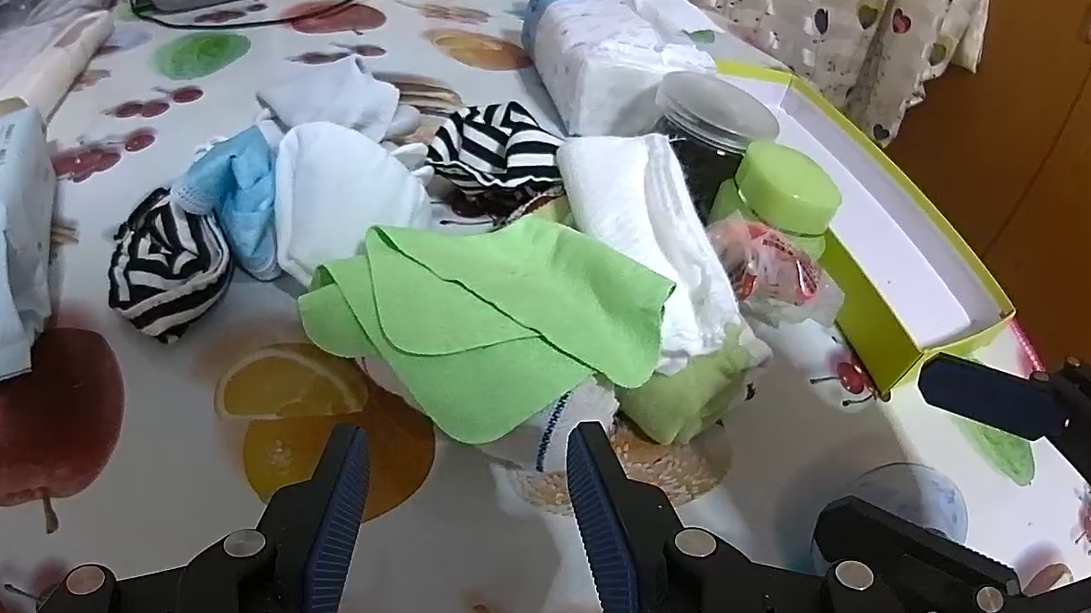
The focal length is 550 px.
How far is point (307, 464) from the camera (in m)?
0.17
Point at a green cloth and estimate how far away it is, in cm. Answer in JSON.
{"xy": [493, 313], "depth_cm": 15.4}
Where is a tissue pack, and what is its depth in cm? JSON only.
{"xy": [610, 54], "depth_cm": 28.0}
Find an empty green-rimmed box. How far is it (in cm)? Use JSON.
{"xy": [907, 260], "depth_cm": 28.7}
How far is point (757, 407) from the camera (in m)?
0.20
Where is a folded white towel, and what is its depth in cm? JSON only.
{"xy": [645, 213], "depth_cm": 19.0}
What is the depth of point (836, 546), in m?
0.10
